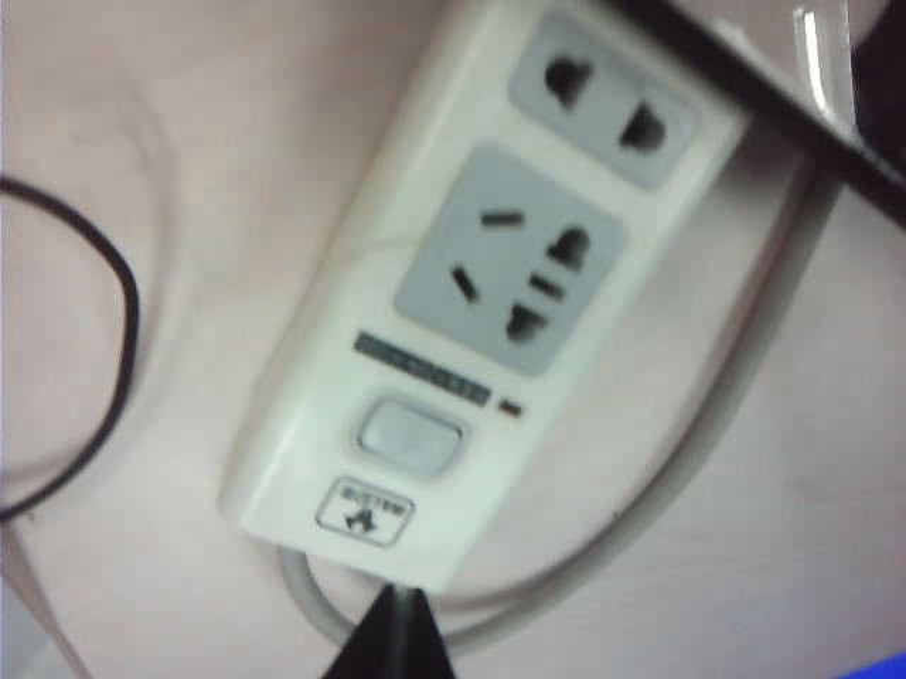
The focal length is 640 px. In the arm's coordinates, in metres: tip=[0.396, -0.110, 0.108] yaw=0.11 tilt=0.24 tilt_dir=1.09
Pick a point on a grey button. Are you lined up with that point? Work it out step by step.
Grey button: pixel (401, 434)
Where the gripper would land: (395, 468)
Offset right in the image ≈ 0.002 m
Offset up in the image ≈ 0.008 m
Image right, in the arm's axes = (cos(yaw), sin(yaw)) = (cos(0.11), sin(0.11)) = (0.994, 0.110)
Image up, in the arm's axes = (-sin(yaw), cos(yaw)) = (-0.110, 0.994)
Move = offset right × image right + offset up × image up = 0.002 × (0.994, 0.110) + 0.008 × (-0.110, 0.994) = (0.001, 0.008) m
New position = tip + move = (0.396, -0.110) + (0.001, 0.008) = (0.397, -0.102) m
Distance to move = √(0.001² + 0.008²) = 0.008 m
Lined up (within 0.02 m)? 0.008 < 0.02, so yes
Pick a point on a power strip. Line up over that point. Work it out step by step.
Power strip: pixel (545, 161)
Where the gripper would land: (395, 468)
Offset right in the image ≈ 0.027 m
Offset up in the image ≈ 0.061 m
Image right, in the arm's axes = (cos(yaw), sin(yaw)) = (cos(0.11), sin(0.11)) = (0.994, 0.110)
Image up, in the arm's axes = (-sin(yaw), cos(yaw)) = (-0.110, 0.994)
Move = offset right × image right + offset up × image up = 0.027 × (0.994, 0.110) + 0.061 × (-0.110, 0.994) = (0.020, 0.064) m
New position = tip + move = (0.396, -0.110) + (0.020, 0.064) = (0.416, -0.046) m
Distance to move = √(0.020² + 0.064²) = 0.067 m
Already lined up (within 0.02 m)? 0.067 ≥ 0.02, so no
